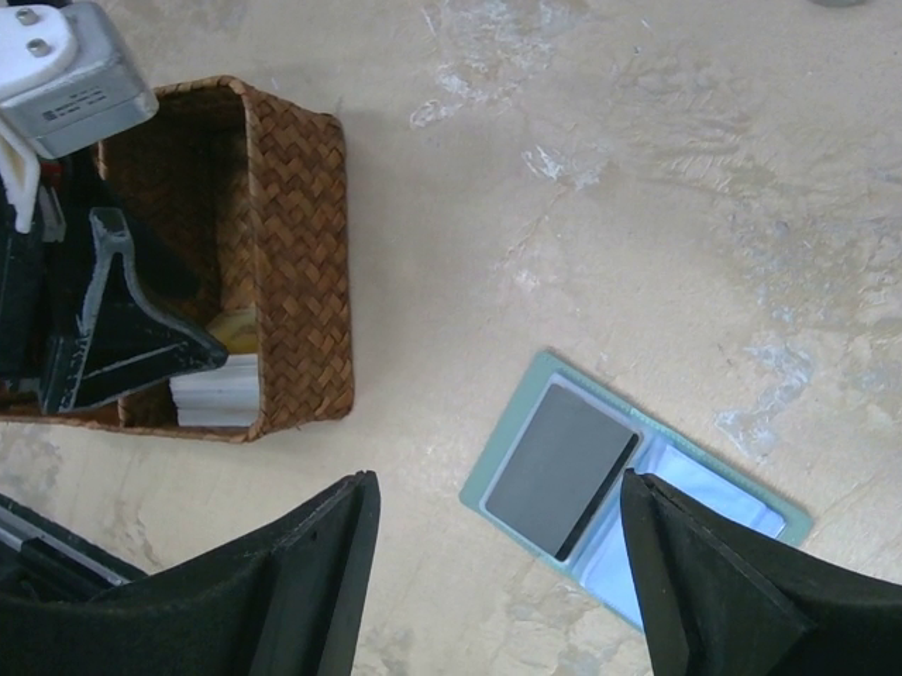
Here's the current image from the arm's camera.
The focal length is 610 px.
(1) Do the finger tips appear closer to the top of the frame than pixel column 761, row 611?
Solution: Yes
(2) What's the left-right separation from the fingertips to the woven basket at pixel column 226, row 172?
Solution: Left by 18.4 cm
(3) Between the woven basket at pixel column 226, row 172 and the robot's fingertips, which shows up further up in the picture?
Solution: The woven basket at pixel column 226, row 172
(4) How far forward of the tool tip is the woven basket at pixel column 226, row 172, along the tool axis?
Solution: 30.0 cm
